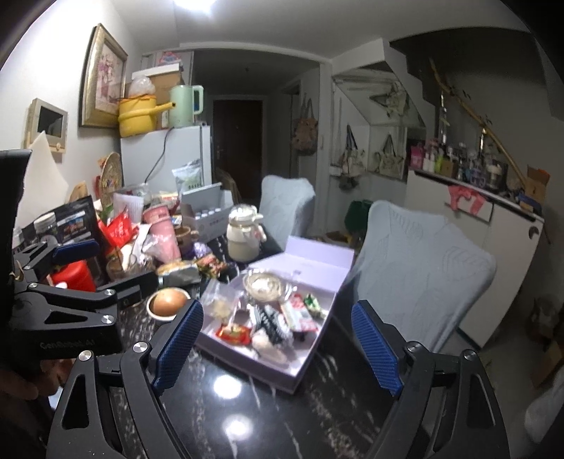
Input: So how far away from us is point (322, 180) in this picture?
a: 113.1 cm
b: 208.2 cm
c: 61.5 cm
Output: b: 208.2 cm
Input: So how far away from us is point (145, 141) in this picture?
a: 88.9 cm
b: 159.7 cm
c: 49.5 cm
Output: a: 88.9 cm
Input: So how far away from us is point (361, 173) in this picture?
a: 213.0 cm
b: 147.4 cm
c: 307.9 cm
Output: a: 213.0 cm
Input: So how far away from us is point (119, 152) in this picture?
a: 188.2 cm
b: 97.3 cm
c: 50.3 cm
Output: b: 97.3 cm
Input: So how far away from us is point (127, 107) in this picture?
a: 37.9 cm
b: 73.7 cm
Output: b: 73.7 cm
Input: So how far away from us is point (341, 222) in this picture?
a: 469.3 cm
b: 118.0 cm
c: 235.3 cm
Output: c: 235.3 cm
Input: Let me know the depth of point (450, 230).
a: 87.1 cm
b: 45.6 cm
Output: b: 45.6 cm
